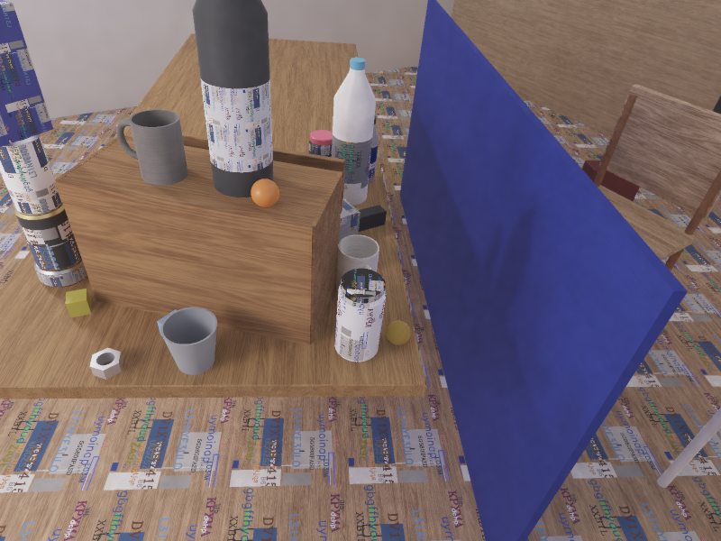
<question>Which sits further from the lens, the block located at 371,217 or the mug located at 156,145?</question>
<answer>the block</answer>
<question>Report the point-to-point distance between the mug located at 156,145 and the nut located at 108,368. A rough figure will do.</question>
<answer>around 325mm</answer>
<question>Tell me the distance from the viewpoint to the ball located at 398,333. A rough figure will do.</question>
<answer>around 801mm</answer>
<question>What's the camera's distance to the spot at 450,116? A rough figure will do.</question>
<answer>around 1751mm</answer>
